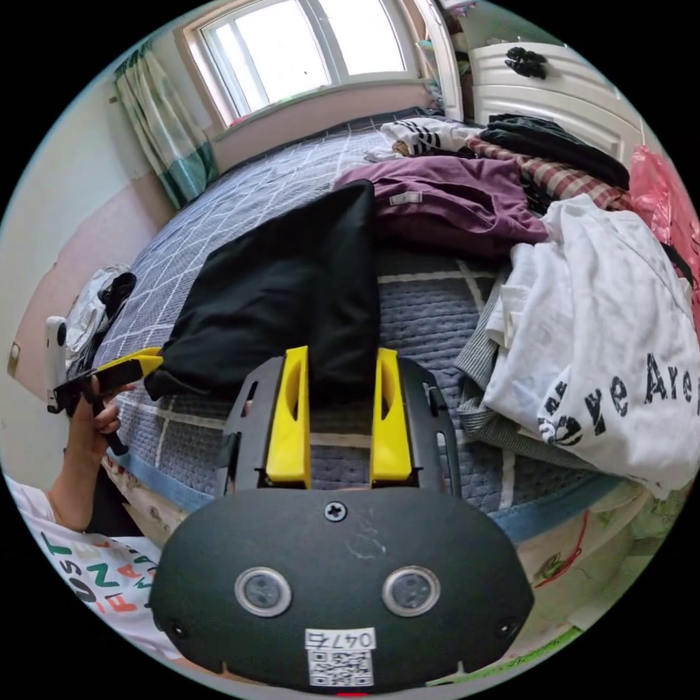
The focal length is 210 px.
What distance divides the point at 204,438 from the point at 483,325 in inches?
11.86

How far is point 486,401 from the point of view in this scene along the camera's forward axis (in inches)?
4.63

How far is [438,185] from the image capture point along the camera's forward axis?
202 millimetres

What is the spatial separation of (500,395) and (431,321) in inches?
3.97

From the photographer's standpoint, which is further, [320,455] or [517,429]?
[320,455]

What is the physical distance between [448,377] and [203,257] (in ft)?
1.93

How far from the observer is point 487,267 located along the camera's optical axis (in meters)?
0.21

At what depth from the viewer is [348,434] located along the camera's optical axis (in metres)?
0.16

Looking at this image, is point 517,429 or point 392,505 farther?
point 517,429

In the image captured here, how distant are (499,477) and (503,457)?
0.01 metres

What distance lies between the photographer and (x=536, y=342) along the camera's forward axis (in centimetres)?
10.5

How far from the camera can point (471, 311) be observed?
0.19m

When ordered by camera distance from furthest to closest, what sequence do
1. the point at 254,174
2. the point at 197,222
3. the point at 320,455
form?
the point at 254,174
the point at 197,222
the point at 320,455

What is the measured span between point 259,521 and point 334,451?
0.416 feet

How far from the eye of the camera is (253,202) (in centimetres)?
55.1

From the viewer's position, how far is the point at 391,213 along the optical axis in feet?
0.68

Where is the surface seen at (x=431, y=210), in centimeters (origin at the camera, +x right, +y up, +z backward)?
(8.7, 14.9, -18.5)

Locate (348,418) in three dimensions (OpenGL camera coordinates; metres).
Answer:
(-0.001, -0.058, -0.171)

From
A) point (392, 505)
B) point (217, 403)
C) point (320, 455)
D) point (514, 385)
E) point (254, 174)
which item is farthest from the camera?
point (254, 174)

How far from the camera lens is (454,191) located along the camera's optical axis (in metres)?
0.19

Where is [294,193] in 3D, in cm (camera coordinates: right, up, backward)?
(-15.2, 42.3, -46.4)

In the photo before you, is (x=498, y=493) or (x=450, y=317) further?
(x=450, y=317)

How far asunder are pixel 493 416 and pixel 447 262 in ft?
0.60
